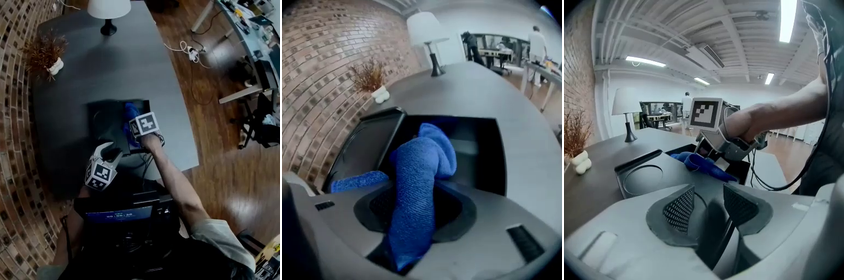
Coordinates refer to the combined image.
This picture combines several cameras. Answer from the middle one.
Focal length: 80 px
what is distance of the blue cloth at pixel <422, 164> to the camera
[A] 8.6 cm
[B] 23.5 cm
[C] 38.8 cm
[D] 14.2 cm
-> A
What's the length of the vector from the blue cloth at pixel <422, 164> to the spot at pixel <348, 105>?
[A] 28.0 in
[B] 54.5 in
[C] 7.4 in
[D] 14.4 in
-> A
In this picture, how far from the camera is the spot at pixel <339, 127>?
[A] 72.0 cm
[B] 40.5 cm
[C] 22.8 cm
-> B
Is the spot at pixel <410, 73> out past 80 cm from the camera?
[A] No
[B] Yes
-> B
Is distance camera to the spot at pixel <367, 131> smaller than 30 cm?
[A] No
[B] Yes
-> B
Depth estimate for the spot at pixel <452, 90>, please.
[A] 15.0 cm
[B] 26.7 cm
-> B
